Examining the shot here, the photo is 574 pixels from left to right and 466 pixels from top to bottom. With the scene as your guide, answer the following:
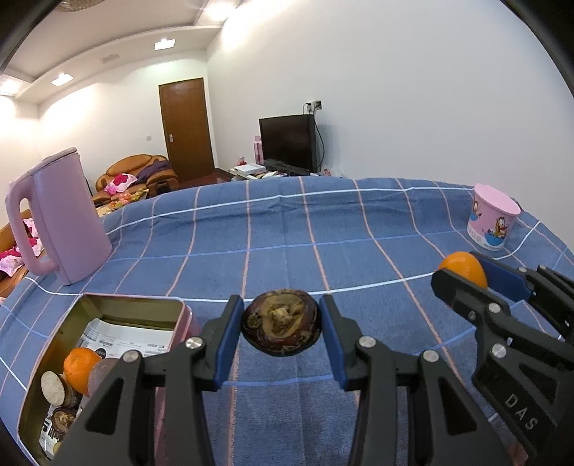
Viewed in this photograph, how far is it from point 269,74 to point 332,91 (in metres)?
0.912

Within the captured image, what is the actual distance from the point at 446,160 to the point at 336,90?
2.831 feet

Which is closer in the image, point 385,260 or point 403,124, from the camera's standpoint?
point 385,260

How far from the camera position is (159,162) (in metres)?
2.899

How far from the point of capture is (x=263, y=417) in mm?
116

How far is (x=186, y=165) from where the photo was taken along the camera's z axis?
3.722 metres

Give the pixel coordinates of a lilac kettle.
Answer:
[59, 218]

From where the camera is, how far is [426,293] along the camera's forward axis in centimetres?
19.5

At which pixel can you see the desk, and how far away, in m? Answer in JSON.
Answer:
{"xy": [287, 233], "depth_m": 0.313}

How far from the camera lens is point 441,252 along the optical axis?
250mm

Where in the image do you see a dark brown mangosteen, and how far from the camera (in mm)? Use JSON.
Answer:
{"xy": [281, 327], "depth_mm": 99}

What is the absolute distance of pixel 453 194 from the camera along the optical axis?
0.315 metres

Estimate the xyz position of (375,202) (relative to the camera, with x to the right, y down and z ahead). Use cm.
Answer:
(15.1, -6.8, 32.3)

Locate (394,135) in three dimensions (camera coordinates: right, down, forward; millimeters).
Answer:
(625, -603, 981)

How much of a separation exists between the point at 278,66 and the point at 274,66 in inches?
2.61

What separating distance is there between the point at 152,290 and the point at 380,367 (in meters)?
0.257

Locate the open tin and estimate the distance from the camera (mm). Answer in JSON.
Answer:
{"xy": [118, 308], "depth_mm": 171}

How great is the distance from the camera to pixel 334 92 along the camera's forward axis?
1195 mm

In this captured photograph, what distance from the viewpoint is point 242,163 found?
2.237 m

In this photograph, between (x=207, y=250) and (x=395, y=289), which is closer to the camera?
(x=395, y=289)

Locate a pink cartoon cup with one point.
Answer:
(493,220)
